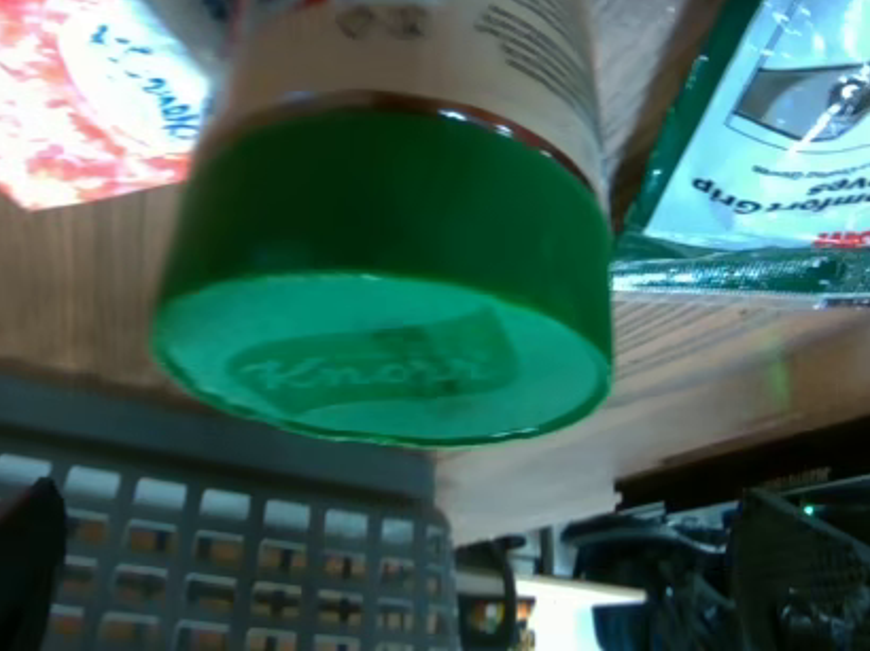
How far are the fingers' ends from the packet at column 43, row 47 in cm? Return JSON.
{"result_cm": 10.6}
